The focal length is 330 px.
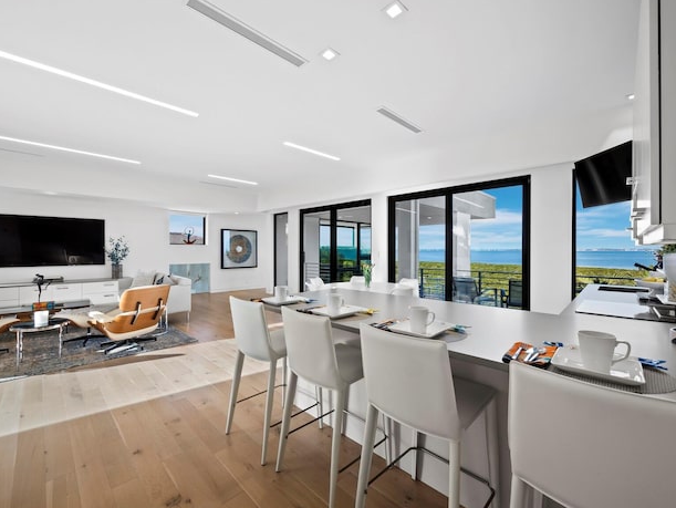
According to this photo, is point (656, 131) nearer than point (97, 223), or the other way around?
point (656, 131)

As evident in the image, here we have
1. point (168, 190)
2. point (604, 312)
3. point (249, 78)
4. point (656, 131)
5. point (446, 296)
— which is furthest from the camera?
point (168, 190)

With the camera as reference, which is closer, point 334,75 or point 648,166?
point 648,166

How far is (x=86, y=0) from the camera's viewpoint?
1.93 meters

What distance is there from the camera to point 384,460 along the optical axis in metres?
1.95

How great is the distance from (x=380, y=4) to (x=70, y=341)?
529cm

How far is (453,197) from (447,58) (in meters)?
2.88

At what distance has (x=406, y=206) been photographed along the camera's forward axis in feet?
19.7

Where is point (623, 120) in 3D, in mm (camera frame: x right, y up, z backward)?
(2986, 1403, -3467)

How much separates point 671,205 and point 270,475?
210 cm

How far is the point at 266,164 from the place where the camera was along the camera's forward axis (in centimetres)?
576

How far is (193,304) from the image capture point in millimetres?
7298

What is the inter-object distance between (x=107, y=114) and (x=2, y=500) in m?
3.48

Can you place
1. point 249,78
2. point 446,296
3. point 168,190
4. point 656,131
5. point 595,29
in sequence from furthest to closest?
point 168,190, point 446,296, point 249,78, point 595,29, point 656,131

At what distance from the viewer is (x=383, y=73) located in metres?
2.77

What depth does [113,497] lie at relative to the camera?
1.66 metres

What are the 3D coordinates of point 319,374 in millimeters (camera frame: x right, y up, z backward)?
(-92, -578, -1568)

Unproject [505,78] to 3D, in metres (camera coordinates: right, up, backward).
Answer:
(1.45, 1.54, -2.87)

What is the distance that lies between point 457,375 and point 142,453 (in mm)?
1957

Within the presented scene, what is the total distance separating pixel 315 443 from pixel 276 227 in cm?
768

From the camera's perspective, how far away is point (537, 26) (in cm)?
220

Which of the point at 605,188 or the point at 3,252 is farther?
the point at 3,252

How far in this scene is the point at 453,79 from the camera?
2.88 metres
